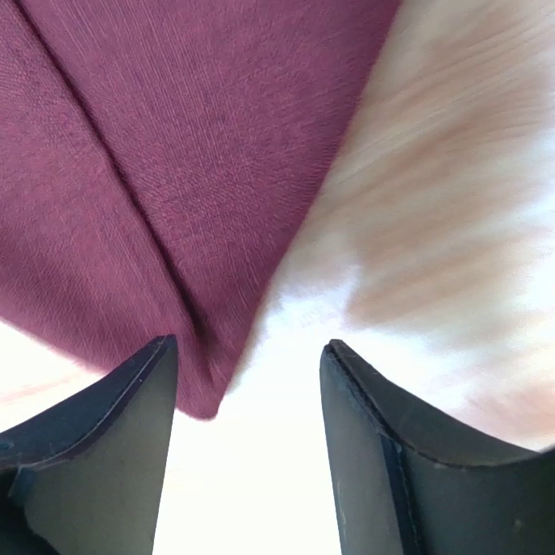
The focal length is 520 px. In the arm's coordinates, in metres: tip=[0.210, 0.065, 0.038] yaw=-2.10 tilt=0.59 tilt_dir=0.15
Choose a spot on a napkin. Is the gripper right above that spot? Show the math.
Napkin: at (102, 157)
Spot straight below the gripper: (276, 311)
Gap right in the picture ~ -0.059 m
Gap up in the picture ~ 0.047 m
Picture right, in the arm's axes = (cos(yaw), sin(yaw)) = (cos(-2.10), sin(-2.10)) = (-0.505, -0.863)
Picture up, in the arm's axes = (-sin(yaw), cos(yaw)) = (0.863, -0.505)
Move = gap right * picture right + gap up * picture up = -0.059 * (-0.505, -0.863) + 0.047 * (0.863, -0.505) = (0.070, 0.027) m
Goal = tip + move = (0.210, 0.065) + (0.070, 0.027) = (0.280, 0.092) m
Length of the move = sqrt(0.070**2 + 0.027**2) = 0.075 m
Lined up (within 0.02 m)? 0.075 >= 0.02, so no
